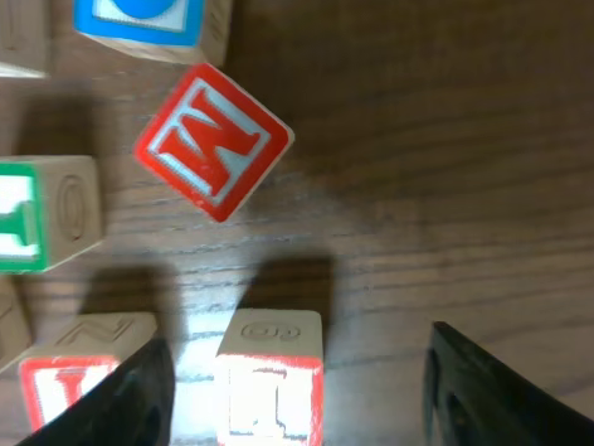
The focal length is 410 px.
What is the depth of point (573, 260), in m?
0.14
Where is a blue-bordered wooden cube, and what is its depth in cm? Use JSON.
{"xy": [160, 25], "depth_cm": 9.8}
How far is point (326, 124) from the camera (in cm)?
13.1
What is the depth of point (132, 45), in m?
0.11
